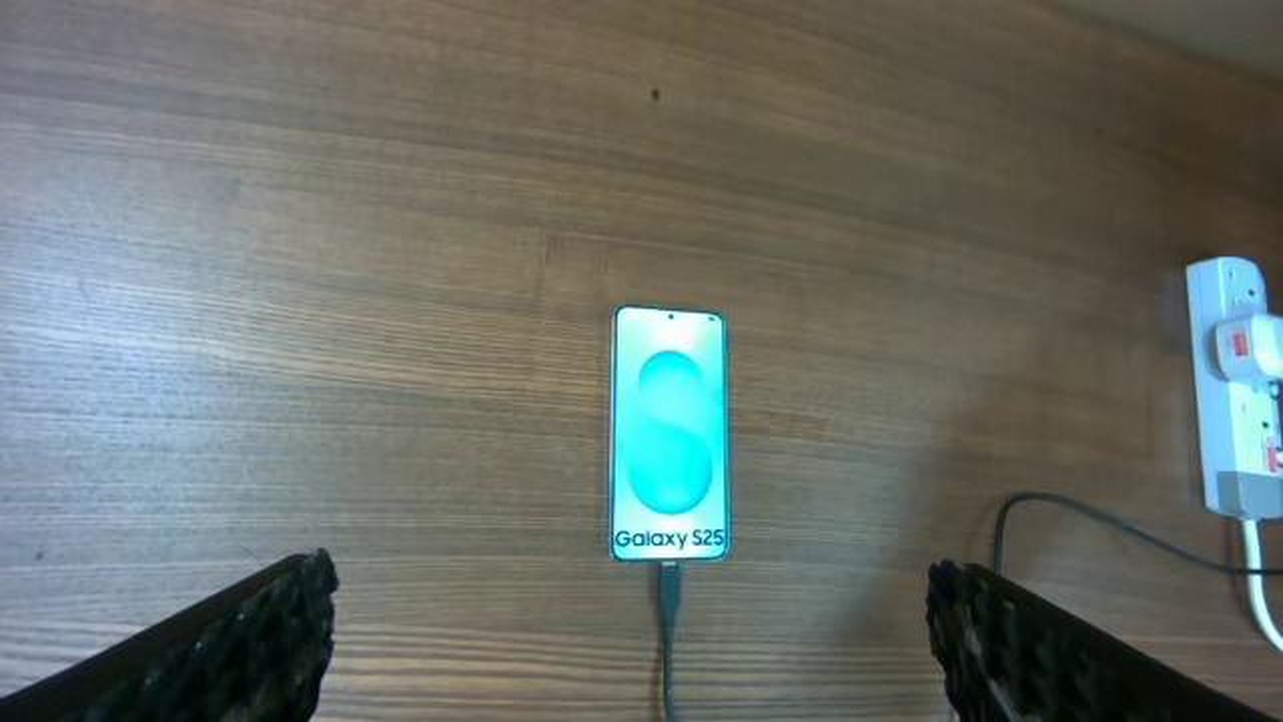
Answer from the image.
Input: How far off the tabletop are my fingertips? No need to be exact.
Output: The drop is 27cm.
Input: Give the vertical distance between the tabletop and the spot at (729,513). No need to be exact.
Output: It's 0cm up.
